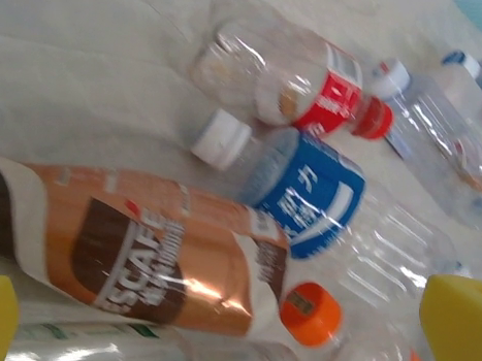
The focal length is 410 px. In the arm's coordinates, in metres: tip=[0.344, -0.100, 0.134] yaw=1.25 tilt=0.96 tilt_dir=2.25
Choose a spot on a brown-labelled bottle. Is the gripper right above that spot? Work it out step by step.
Brown-labelled bottle: pixel (119, 251)
Spot straight below the gripper: (102, 289)
Gap right in the image: about 0.002 m
Gap up in the image: about 0.012 m
Image right, in the arm's axes = (cos(yaw), sin(yaw)) = (cos(1.25), sin(1.25)) = (0.315, 0.949)
Image up, in the arm's axes = (-sin(yaw), cos(yaw)) = (-0.949, 0.315)
Move = gap right * image right + gap up * image up = 0.002 * (0.315, 0.949) + 0.012 * (-0.949, 0.315) = (-0.011, 0.006) m
Target = tip + move = (0.344, -0.100) + (-0.011, 0.006) = (0.333, -0.094) m
Distance to move = sqrt((-0.011)^2 + 0.006^2) = 0.013 m
Lined up (within 0.02 m)? 0.013 < 0.02, so yes
